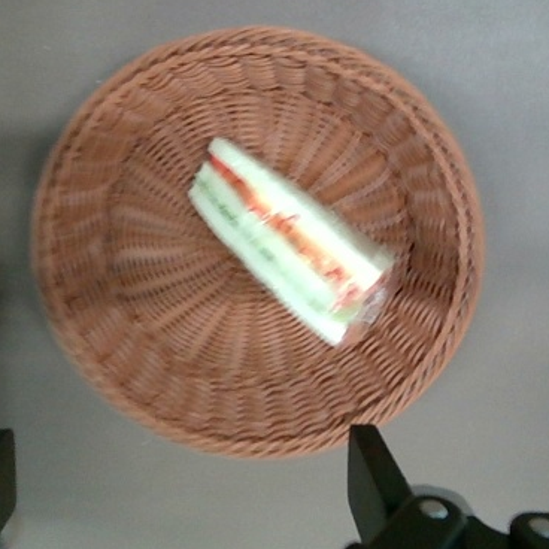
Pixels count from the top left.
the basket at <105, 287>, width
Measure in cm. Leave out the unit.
28.6
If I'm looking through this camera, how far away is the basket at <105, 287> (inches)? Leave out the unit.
16.4
